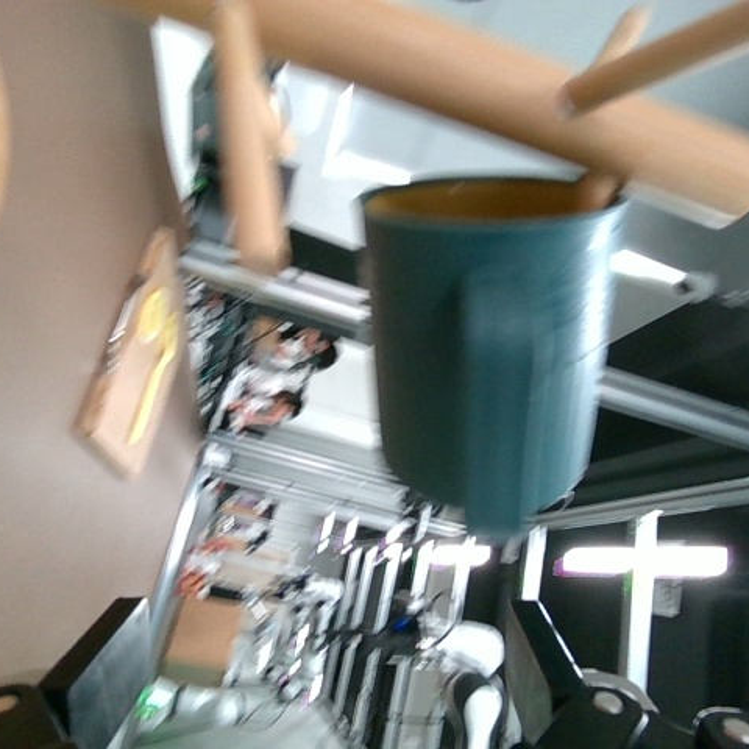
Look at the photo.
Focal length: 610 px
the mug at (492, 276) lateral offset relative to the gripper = right 1.7 inches
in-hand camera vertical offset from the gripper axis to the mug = up 3.5 inches
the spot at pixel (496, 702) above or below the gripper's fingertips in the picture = below
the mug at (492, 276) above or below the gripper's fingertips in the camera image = above
